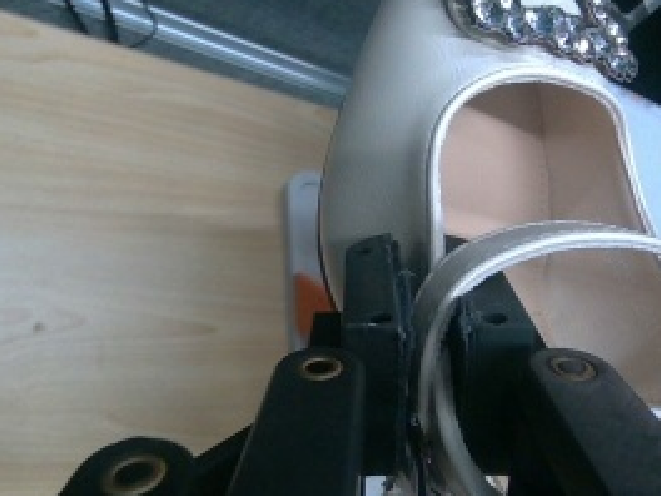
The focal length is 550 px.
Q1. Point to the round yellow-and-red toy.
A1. Can't see any round yellow-and-red toy.

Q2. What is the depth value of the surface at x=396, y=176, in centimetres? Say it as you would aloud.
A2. Thirteen centimetres.

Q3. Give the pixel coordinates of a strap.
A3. x=434, y=304

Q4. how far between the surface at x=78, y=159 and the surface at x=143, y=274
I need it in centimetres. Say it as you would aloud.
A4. Eight centimetres.

